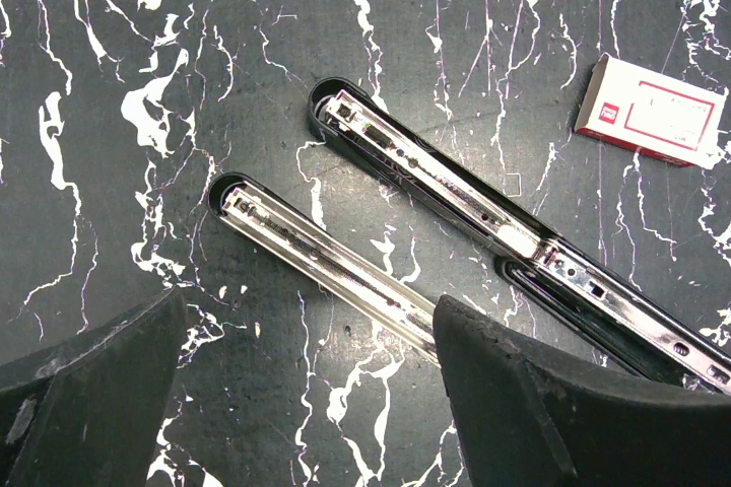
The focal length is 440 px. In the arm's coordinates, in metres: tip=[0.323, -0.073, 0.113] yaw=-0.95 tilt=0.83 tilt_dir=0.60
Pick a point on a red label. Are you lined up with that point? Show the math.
Red label: at (609, 109)
Going straight down, the gripper lands at: (303, 276)
Error right in the image ≈ 0.164 m
Error up in the image ≈ 0.088 m
Image right, in the arm's axes = (cos(yaw), sin(yaw)) = (cos(-0.95), sin(-0.95)) = (0.582, -0.813)
Image up, in the arm's axes = (-sin(yaw), cos(yaw)) = (0.813, 0.582)
Move = error right * image right + error up * image up = 0.164 * (0.582, -0.813) + 0.088 * (0.813, 0.582) = (0.167, -0.082) m
Target = tip + move = (0.323, -0.073) + (0.167, -0.082) = (0.490, -0.155) m
Length of the move = sqrt(0.167^2 + (-0.082)^2) = 0.186 m
Lined up (within 0.02 m)? 0.186 >= 0.02, so no
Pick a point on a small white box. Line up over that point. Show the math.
Small white box: at (651, 114)
Going straight down, the gripper lands at: (303, 276)
Error right in the image ≈ 0.187 m
Error up in the image ≈ 0.085 m
Image right, in the arm's axes = (cos(yaw), sin(yaw)) = (cos(-0.95), sin(-0.95)) = (0.582, -0.813)
Image up, in the arm's axes = (-sin(yaw), cos(yaw)) = (0.813, 0.582)
Move = error right * image right + error up * image up = 0.187 * (0.582, -0.813) + 0.085 * (0.813, 0.582) = (0.178, -0.103) m
Target = tip + move = (0.323, -0.073) + (0.178, -0.103) = (0.501, -0.176) m
Length of the move = sqrt(0.178^2 + (-0.103)^2) = 0.206 m
Already lined up (within 0.02 m)? 0.206 >= 0.02, so no
